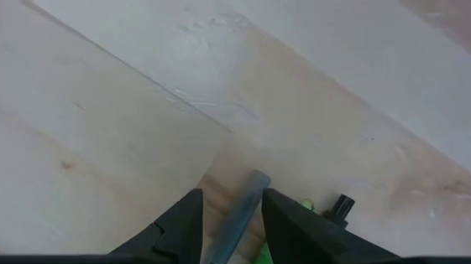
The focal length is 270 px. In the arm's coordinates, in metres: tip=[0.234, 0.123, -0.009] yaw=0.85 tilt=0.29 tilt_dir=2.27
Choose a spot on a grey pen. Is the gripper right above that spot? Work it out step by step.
Grey pen: pixel (233, 225)
Where the gripper would land: (231, 195)
Gap right in the image ≈ 0.001 m
Gap up in the image ≈ -0.012 m
Image right, in the arm's axes = (cos(yaw), sin(yaw)) = (cos(0.85), sin(0.85)) = (0.660, 0.751)
Image up, in the arm's axes = (-sin(yaw), cos(yaw)) = (-0.751, 0.660)
Move = gap right × image right + gap up × image up = 0.001 × (0.660, 0.751) + (-0.012) × (-0.751, 0.660) = (0.010, -0.007) m
Goal = tip + move = (0.234, 0.123) + (0.010, -0.007) = (0.244, 0.116) m
Length of the move = √(0.010² + (-0.007)²) = 0.012 m
Lined up (within 0.02 m)? 0.012 < 0.02, so yes
